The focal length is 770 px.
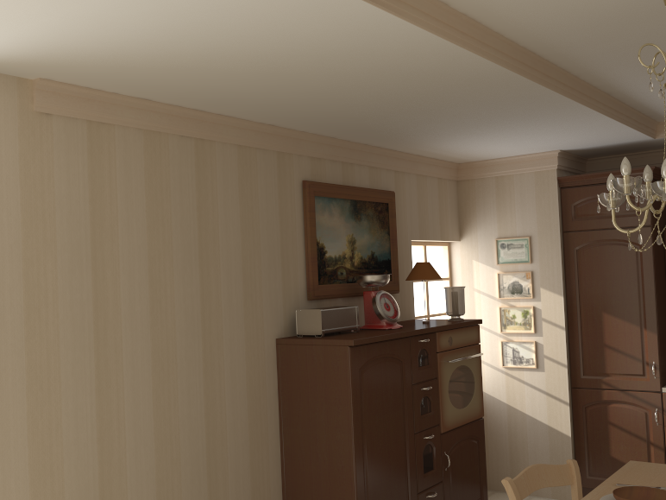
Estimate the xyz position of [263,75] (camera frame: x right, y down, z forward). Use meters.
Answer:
(-0.28, -0.71, 3.12)

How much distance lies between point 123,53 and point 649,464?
2.81m

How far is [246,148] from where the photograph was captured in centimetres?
402

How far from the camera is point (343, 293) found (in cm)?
459

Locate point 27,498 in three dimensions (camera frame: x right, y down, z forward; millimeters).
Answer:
(-1166, 948, 2879)

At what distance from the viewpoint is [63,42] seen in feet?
8.43

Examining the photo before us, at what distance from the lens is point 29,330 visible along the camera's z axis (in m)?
2.93

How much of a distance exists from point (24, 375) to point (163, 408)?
28.7 inches

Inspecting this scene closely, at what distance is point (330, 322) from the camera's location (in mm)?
4137

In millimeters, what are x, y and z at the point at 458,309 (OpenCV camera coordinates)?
(809, 384, 4967)

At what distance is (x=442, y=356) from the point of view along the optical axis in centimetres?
462

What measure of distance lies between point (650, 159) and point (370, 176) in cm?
227

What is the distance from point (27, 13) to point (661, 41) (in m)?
2.52

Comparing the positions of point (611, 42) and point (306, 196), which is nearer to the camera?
point (611, 42)

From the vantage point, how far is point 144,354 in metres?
3.38

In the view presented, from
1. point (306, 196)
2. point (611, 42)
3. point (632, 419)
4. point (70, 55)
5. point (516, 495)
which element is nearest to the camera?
point (70, 55)

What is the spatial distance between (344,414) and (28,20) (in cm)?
238

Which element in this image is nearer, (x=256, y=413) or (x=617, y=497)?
(x=617, y=497)

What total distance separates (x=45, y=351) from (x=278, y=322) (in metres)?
1.44

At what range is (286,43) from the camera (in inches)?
107

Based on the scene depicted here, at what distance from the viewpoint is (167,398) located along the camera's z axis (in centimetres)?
348

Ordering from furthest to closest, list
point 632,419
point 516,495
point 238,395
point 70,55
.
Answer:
1. point 632,419
2. point 238,395
3. point 516,495
4. point 70,55

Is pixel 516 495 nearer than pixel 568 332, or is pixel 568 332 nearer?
pixel 516 495
